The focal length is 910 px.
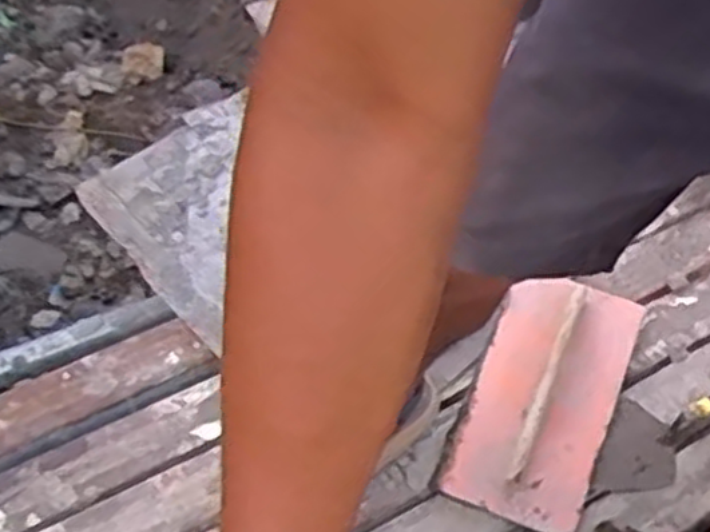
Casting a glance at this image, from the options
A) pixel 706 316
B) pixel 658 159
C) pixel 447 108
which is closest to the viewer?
pixel 447 108

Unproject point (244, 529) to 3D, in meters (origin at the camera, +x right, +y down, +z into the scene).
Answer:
(-0.042, 0.100, 0.350)

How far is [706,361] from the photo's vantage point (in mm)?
1117

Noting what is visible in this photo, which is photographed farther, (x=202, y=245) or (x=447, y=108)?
(x=202, y=245)

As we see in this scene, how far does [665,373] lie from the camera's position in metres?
1.109

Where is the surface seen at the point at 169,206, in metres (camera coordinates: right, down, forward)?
(-0.243, -0.078, 1.210)

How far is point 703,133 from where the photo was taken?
0.559m

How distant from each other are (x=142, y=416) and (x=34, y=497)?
142 millimetres

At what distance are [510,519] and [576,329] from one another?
244mm

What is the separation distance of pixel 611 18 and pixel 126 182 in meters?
0.844

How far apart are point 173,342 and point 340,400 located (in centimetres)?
81.1

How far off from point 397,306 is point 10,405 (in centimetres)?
84.6

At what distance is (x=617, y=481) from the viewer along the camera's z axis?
3.363ft

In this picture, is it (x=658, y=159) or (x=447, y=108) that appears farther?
(x=658, y=159)

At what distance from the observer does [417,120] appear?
0.299 meters

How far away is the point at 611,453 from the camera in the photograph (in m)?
1.035

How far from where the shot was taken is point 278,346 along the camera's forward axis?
324mm

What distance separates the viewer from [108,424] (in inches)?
41.45

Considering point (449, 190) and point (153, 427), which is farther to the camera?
point (153, 427)

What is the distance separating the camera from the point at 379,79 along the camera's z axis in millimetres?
286

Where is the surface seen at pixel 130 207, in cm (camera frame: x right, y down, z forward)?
(-29.3, -7.6, 121.1)

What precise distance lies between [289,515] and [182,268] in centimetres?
84.9

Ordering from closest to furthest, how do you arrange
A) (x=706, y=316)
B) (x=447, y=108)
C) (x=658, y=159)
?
(x=447, y=108) < (x=658, y=159) < (x=706, y=316)
